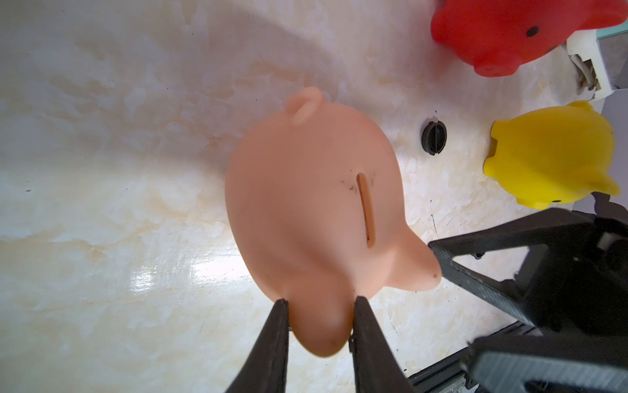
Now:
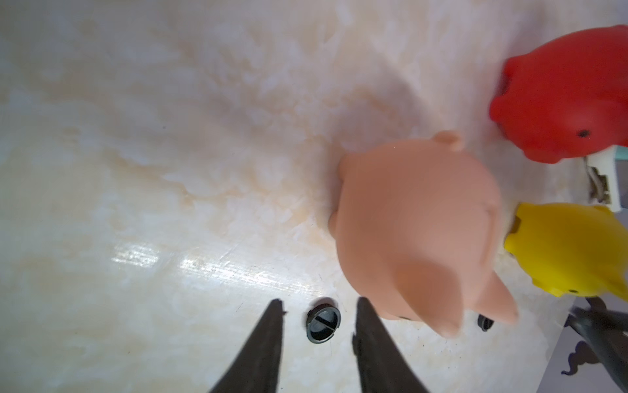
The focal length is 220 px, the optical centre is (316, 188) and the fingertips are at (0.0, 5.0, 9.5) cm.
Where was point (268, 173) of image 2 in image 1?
[178, 194]
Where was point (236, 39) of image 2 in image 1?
[70, 62]
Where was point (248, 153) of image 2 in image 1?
[144, 183]
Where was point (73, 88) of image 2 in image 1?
out of view
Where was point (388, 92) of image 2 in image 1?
[295, 55]
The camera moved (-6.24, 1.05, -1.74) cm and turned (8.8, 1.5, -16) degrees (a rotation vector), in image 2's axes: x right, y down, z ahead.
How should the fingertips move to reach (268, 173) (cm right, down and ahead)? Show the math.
Match in image 1: (178, 194)
Lens distortion: small
With the camera's turn undone = (178, 194) rotated by (-8.8, -1.5, 16) degrees = (169, 188)
Disparity in x = 169 − 268 = -99 px
Pixels from centre = 169 − 316 = -147 px
Depth = (focal length × move right − pixels from centre × move ahead) ÷ disparity = (220 × (-6.24) − (-147) × (-1.74)) ÷ (-99) = (-1372.8 − 255.78) ÷ (-99) = -1628.58 ÷ (-99) = 16.5 cm
Right of the camera = (x − centre x) × depth ÷ focal length = (268 − 316) × 16.5 ÷ 220 = -3.6 cm
Down from the camera = (y − centre y) × depth ÷ focal length = (173 − 188) × 16.5 ÷ 220 = -1.1 cm
Offset = (right, down, depth) − fingertips = (-3.6, -1.1, 16.5) − (0.0, 5.0, 9.5) = (-3.6, -6.1, 7.0) cm
Between the fingers? no
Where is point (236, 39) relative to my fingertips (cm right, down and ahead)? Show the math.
Match in image 1: (70, 62)
Lens distortion: small
With the camera's turn undone = (70, 62) rotated by (-8.8, -1.5, 16) degrees = (118, 43)
Disparity in x = 118 − 236 = -118 px
Pixels from centre = 118 − 316 = -198 px
Depth = (focal length × move right − pixels from centre × move ahead) ÷ disparity = (220 × (-6.24) − (-198) × (-1.74)) ÷ (-118) = (-1372.8 − 344.52) ÷ (-118) = -1717.32 ÷ (-118) = 14.6 cm
Right of the camera ≈ -5.3 cm
Down from the camera ≈ -9.2 cm
Offset = (right, down, depth) − fingertips = (-5.3, -9.2, 14.6) − (0.0, 5.0, 9.5) = (-5.3, -14.2, 5.1) cm
Between the fingers? no
